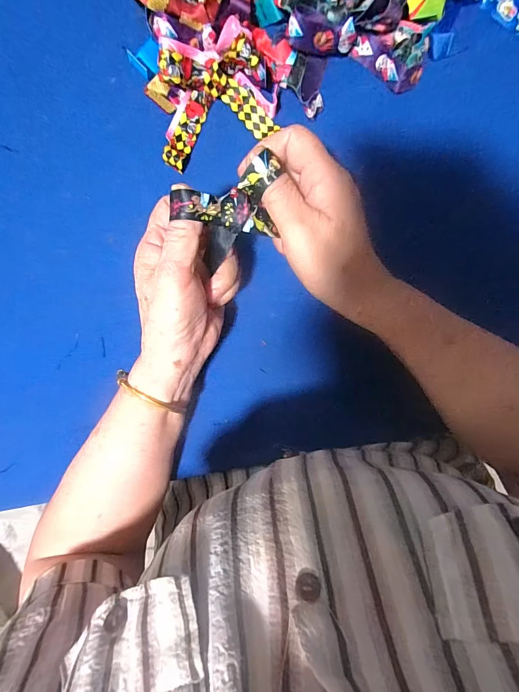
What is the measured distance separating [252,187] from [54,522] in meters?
0.310

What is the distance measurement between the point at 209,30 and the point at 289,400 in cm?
33.1

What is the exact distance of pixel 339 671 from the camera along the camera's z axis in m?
0.143

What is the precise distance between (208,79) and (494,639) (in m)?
0.406

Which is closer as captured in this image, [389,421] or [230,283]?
[230,283]

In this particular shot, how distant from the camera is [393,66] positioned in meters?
0.289

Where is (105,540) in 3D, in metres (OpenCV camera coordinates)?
(-0.130, 0.164, 0.290)

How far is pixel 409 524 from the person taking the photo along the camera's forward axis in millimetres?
176

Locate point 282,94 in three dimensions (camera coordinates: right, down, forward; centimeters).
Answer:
(2.1, -22.8, 31.2)

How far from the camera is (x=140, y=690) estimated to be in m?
0.147

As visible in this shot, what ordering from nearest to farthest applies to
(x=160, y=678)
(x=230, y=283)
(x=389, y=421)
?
(x=160, y=678), (x=230, y=283), (x=389, y=421)

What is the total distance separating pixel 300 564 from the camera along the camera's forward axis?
0.576 feet

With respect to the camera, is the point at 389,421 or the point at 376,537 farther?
the point at 389,421

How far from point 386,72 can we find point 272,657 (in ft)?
1.359

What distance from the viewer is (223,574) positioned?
0.170 metres

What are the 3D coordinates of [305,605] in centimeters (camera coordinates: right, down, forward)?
(2.2, 12.5, 16.5)

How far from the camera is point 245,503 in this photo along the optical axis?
0.662ft

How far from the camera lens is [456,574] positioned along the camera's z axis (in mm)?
156

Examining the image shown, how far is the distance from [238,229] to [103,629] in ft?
0.794

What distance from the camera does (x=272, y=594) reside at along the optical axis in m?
0.170

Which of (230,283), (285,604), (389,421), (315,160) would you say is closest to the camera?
(285,604)

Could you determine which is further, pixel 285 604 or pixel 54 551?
pixel 54 551

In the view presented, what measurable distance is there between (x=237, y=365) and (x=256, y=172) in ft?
0.566
